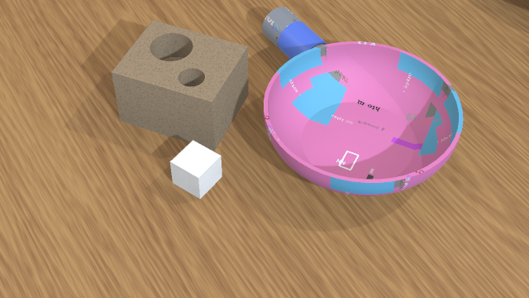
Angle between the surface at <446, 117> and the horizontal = 64 degrees
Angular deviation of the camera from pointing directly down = 42 degrees
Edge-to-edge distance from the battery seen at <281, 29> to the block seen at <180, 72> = 4.1cm
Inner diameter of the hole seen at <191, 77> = 1.7cm
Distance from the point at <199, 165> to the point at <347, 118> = 11.4cm
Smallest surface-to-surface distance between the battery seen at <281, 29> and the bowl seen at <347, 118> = 1.4cm
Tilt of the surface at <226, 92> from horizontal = 90 degrees
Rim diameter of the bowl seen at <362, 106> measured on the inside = 12.1cm
